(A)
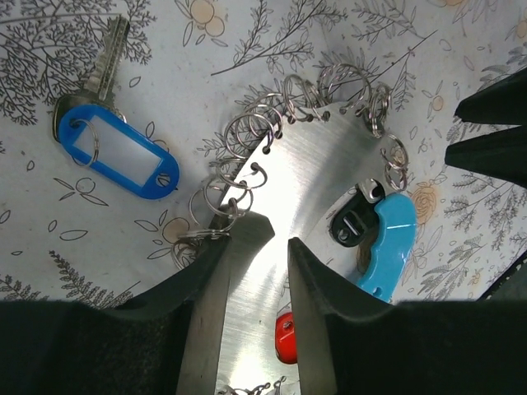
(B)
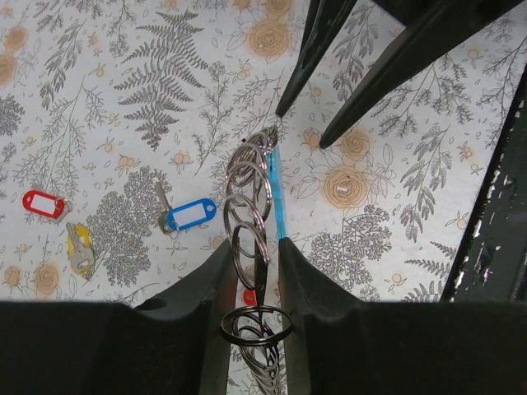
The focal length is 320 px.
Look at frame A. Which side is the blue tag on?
left
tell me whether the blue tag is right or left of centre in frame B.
left
